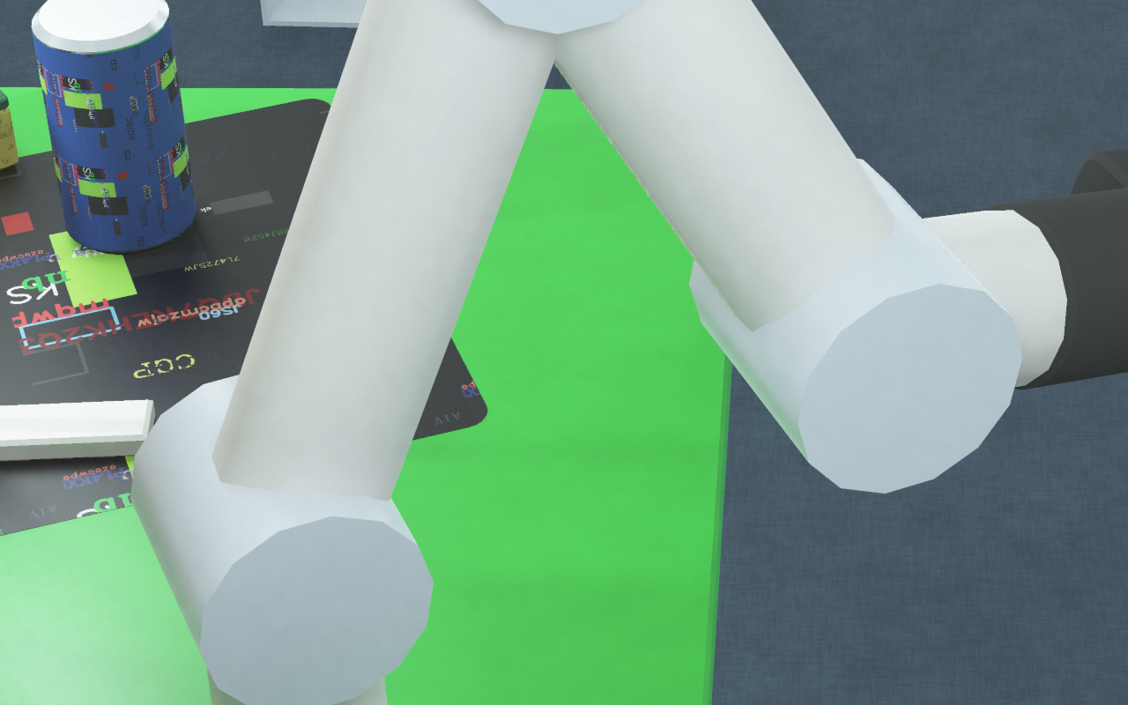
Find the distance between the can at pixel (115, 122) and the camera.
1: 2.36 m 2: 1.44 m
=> 2
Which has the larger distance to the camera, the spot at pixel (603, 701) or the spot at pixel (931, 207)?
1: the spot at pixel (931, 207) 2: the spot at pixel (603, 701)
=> 1
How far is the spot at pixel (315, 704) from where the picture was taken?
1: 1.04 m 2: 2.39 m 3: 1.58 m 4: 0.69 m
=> 1
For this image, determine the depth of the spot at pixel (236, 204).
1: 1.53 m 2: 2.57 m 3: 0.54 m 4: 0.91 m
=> 1
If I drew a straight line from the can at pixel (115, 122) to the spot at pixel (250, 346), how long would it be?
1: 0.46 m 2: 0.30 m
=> 1
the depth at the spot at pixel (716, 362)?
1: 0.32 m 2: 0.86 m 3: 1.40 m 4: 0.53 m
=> 3
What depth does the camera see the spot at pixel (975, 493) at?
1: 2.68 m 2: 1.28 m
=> 1
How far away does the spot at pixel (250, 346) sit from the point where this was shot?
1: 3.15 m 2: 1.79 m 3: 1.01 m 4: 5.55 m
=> 3
